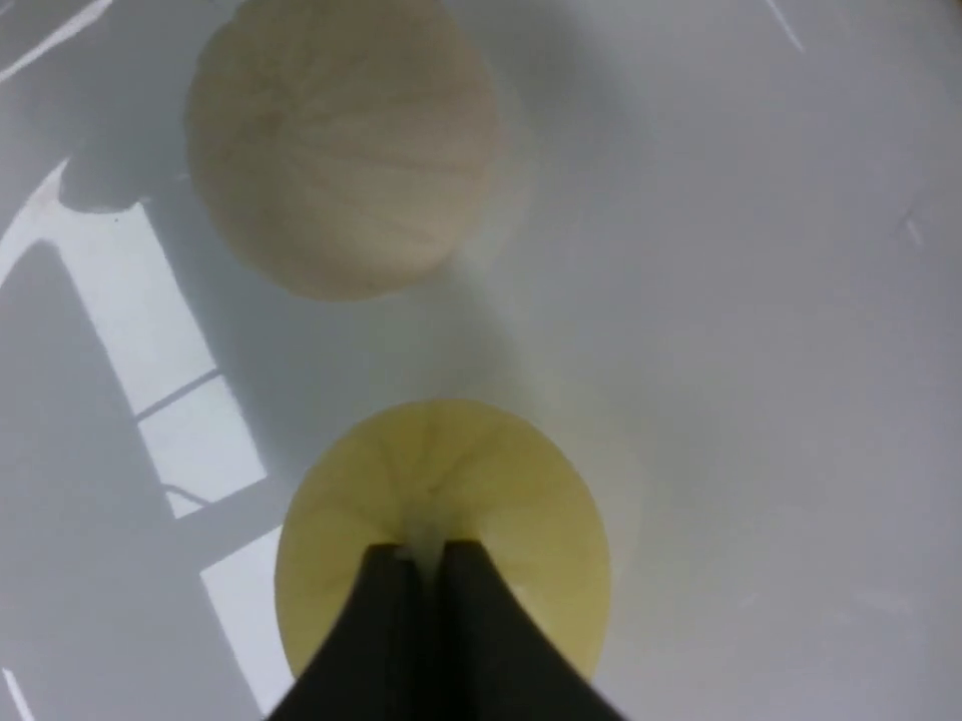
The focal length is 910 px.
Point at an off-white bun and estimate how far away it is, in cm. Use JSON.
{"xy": [344, 106], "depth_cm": 13.1}
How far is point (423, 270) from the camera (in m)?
0.155
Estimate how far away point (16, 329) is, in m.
0.200
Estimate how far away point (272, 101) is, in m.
0.134
